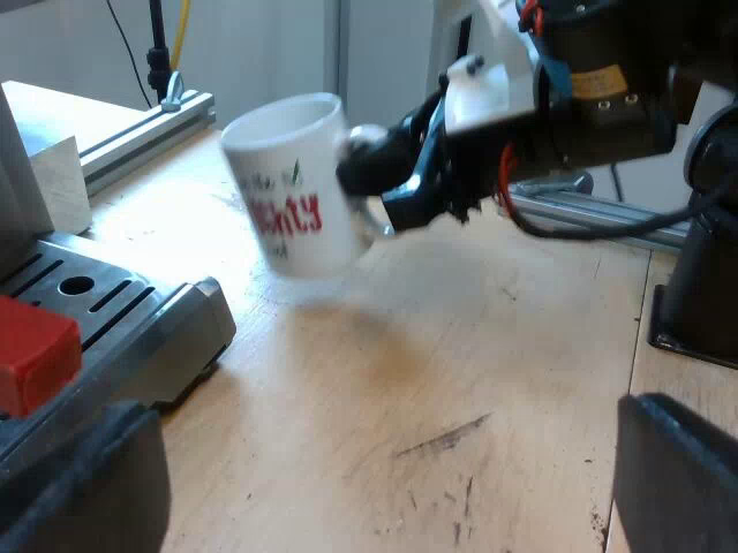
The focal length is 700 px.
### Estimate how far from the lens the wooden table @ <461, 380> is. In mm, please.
~444mm.

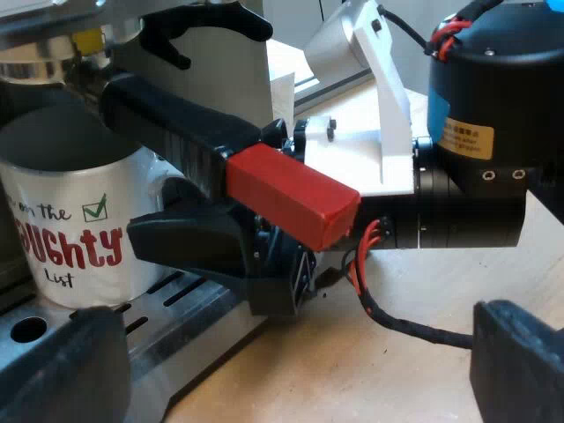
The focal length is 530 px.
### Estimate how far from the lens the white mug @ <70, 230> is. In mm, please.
~272mm.

